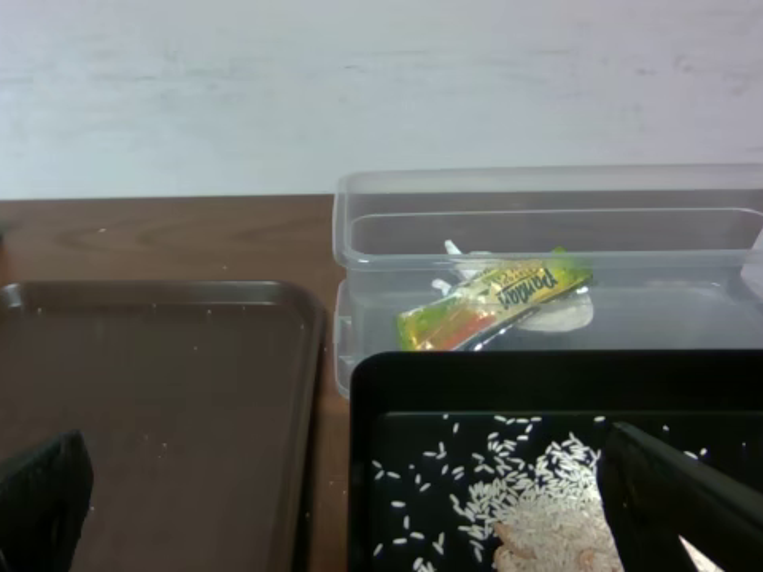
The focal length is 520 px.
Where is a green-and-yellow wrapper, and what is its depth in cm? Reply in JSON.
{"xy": [499, 296], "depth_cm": 35.0}
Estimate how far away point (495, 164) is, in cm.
58.6
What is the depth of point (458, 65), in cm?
53.3
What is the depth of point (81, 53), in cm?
54.8
